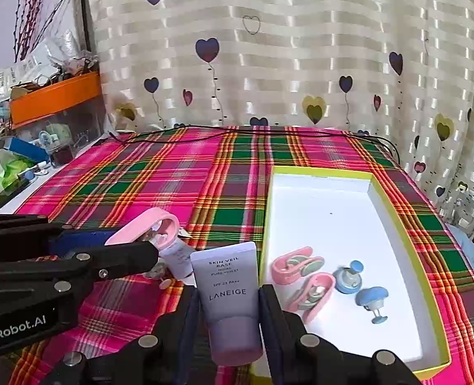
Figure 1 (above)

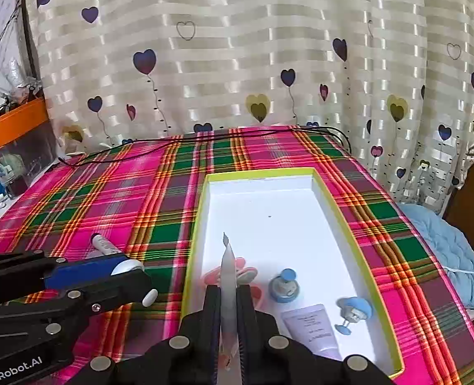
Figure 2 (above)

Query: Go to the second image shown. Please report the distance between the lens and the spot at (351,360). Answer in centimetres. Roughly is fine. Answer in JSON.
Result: {"result_cm": 6}
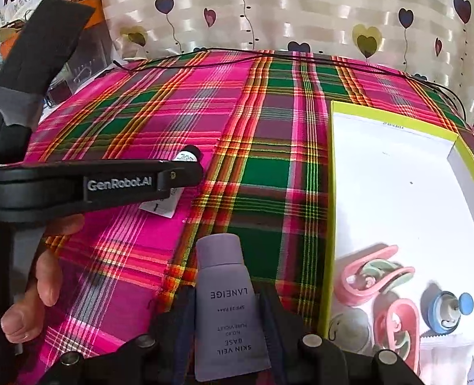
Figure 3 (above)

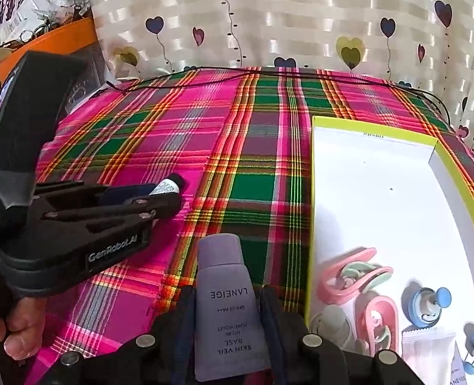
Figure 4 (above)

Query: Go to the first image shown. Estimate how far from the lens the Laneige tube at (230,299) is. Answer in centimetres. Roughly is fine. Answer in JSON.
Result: {"result_cm": 11}
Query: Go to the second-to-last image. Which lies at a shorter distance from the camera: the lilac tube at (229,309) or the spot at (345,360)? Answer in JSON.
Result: {"result": "spot at (345,360)"}
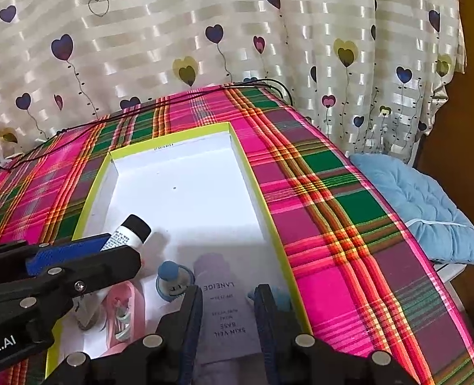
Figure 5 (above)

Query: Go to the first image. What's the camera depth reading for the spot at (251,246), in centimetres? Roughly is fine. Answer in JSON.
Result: {"result_cm": 13}
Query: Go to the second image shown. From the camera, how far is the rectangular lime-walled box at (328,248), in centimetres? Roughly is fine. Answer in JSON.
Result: {"result_cm": 26}
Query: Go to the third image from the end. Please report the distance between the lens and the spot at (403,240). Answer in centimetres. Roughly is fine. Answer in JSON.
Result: {"result_cm": 15}
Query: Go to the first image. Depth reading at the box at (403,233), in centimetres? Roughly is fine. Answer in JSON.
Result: {"result_cm": 23}
